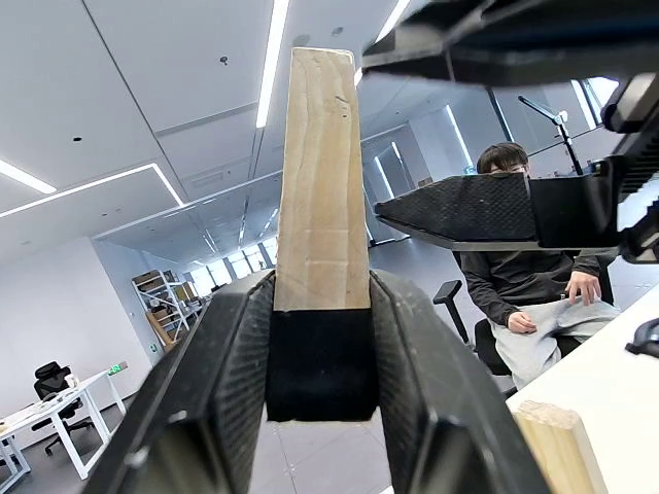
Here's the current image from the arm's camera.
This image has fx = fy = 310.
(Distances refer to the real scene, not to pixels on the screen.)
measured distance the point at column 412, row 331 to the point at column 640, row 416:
57.7 centimeters
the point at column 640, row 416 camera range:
41.7 centimeters
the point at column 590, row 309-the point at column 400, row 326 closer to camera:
the point at column 400, row 326
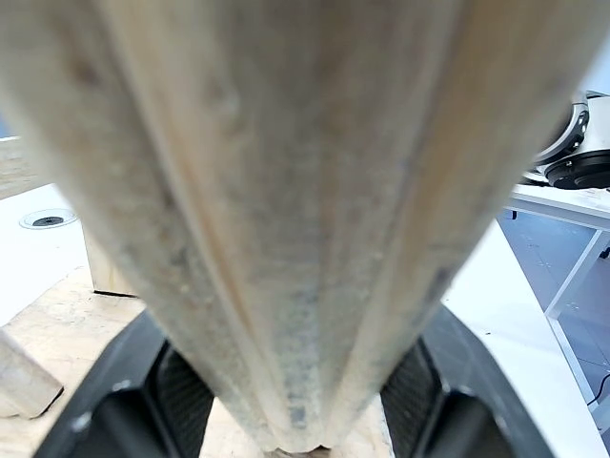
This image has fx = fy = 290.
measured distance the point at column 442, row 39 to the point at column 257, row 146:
2.2 centimeters
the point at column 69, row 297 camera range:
23.8 centimeters
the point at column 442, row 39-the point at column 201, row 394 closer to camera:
the point at column 442, row 39
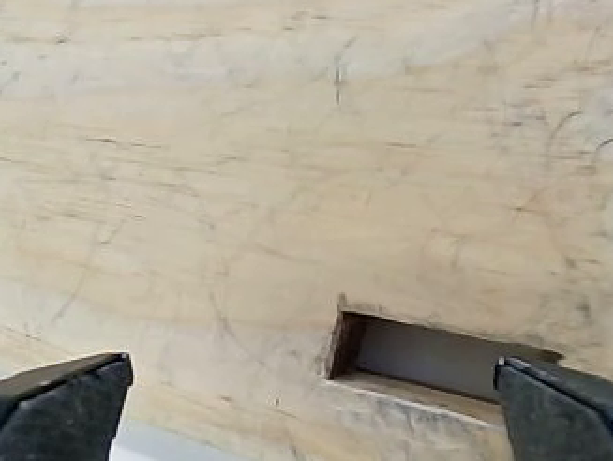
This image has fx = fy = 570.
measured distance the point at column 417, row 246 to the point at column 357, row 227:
1.3 centimeters
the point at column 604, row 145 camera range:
10.2 centimeters
